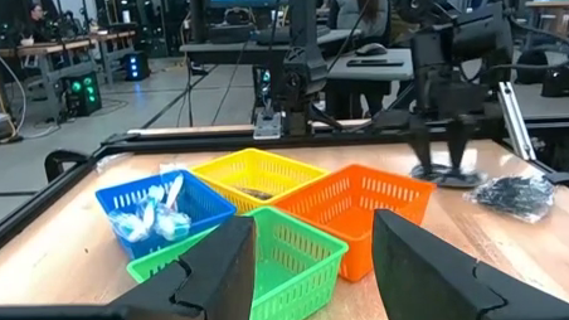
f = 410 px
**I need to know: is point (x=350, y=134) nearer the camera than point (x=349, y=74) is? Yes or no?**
yes

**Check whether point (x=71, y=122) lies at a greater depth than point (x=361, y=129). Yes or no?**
yes

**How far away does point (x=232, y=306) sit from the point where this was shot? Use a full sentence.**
Point (x=232, y=306) lies at roughly 7.6 centimetres from the camera.

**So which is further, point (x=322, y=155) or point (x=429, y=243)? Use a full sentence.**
Of point (x=322, y=155) and point (x=429, y=243), the one farther from the camera is point (x=322, y=155).

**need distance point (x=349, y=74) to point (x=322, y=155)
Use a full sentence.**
From point (x=349, y=74) to point (x=322, y=155) it is 52.3 centimetres.

